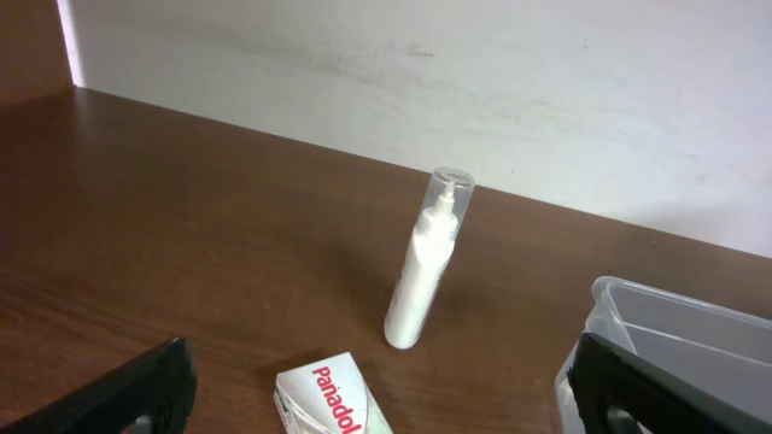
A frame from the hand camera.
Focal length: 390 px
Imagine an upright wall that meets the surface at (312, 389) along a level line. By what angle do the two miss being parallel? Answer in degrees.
83
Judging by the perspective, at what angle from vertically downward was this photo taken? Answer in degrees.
60
